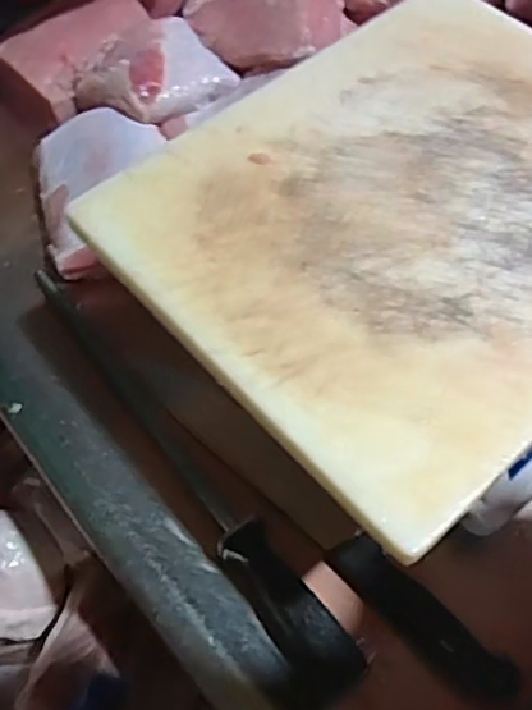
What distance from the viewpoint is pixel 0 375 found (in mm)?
572

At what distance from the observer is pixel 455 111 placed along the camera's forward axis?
511 millimetres

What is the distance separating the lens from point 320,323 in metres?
0.42

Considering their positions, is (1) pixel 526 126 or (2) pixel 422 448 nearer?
(2) pixel 422 448

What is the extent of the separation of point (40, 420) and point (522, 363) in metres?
0.35

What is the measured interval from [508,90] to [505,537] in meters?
0.33

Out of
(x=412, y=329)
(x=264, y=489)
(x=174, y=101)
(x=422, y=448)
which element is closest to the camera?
(x=422, y=448)

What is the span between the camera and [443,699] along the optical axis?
48.2 cm

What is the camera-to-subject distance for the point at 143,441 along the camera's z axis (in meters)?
0.57

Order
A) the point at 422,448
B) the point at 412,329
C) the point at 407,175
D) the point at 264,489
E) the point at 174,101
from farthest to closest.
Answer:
1. the point at 174,101
2. the point at 264,489
3. the point at 407,175
4. the point at 412,329
5. the point at 422,448

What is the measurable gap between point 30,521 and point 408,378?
1.424ft

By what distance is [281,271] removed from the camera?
0.44 m

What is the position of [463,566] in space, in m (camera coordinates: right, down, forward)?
(0.143, 0.152, 0.535)

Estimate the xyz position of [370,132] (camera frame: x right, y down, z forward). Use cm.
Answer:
(7.3, -15.7, 50.1)

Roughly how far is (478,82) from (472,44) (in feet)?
0.16

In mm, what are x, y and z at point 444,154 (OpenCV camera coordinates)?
(122, -139, 492)

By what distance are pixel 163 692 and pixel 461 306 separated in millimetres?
407

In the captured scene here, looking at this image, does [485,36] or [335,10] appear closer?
[485,36]

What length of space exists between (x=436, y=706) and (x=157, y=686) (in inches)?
9.52

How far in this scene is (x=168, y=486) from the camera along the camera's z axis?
549mm

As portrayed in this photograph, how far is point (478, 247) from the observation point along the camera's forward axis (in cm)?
44.9

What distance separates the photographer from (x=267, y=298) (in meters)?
0.43

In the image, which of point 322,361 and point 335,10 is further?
point 335,10
